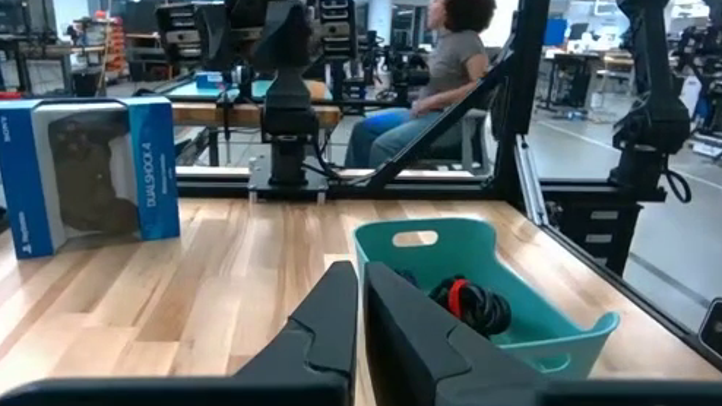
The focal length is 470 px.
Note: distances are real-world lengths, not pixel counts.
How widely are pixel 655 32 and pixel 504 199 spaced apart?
0.33 metres

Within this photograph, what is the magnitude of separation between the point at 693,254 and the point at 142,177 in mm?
2893

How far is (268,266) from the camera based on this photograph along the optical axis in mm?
517

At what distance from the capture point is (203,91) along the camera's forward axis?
186.3 cm

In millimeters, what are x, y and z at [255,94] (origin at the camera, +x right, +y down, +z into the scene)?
(-390, -398, 1709)

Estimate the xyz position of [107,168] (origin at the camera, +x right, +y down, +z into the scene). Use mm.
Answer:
(-294, -40, 527)

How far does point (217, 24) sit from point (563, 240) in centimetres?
49.7

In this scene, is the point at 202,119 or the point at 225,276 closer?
the point at 225,276

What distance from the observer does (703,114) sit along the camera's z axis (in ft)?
15.10

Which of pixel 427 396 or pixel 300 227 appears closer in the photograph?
pixel 427 396

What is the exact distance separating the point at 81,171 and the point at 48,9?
485.1 centimetres

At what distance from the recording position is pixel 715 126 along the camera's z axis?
452.8 centimetres

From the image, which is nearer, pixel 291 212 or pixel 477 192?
pixel 291 212

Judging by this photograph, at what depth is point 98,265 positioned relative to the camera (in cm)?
49.3

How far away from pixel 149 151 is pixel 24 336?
9.30 inches

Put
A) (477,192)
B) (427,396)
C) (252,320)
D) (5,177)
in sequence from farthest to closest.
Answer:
(477,192) → (5,177) → (252,320) → (427,396)

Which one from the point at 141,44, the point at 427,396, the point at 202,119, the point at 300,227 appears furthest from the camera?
the point at 141,44

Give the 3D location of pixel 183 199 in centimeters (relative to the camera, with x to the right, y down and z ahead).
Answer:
(-26.9, -0.6, 69.7)

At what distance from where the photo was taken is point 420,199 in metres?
0.76

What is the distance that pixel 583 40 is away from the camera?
4887mm

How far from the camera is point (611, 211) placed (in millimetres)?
795

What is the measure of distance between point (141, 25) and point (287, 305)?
4.68 m

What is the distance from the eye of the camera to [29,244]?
49.2cm
